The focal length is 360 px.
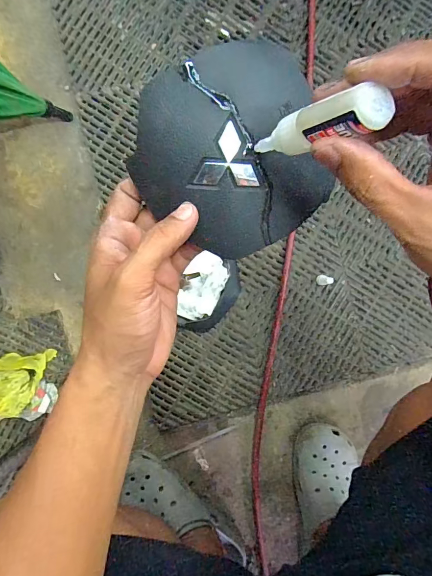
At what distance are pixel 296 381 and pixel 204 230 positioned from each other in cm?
50.1

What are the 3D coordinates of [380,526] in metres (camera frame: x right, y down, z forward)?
(0.181, 0.263, 0.396)

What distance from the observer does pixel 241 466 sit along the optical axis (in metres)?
0.68

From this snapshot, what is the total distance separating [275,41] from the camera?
25.91 inches

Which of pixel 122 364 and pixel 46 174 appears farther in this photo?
pixel 46 174

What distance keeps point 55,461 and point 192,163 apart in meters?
0.21

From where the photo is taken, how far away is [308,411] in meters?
0.69

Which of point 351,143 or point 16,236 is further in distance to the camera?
point 16,236

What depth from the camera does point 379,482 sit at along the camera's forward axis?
40.6 centimetres

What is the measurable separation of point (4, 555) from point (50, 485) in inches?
1.57

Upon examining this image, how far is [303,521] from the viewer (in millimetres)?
637

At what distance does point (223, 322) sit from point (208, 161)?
1.471 feet

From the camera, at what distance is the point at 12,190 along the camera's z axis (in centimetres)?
63.6

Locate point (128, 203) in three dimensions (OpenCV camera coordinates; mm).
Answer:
(-64, -62, 262)

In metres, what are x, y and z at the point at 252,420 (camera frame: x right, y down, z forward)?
(0.068, 0.250, 0.675)

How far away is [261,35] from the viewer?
65.5 centimetres

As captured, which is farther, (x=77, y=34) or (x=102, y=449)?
(x=77, y=34)

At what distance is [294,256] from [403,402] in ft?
1.04

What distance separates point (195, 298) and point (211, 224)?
334mm

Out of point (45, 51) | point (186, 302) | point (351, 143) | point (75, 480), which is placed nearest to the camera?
point (351, 143)

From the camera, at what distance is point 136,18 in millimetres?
631

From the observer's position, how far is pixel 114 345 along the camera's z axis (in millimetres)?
224

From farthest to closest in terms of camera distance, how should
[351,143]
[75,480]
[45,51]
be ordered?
[45,51]
[75,480]
[351,143]
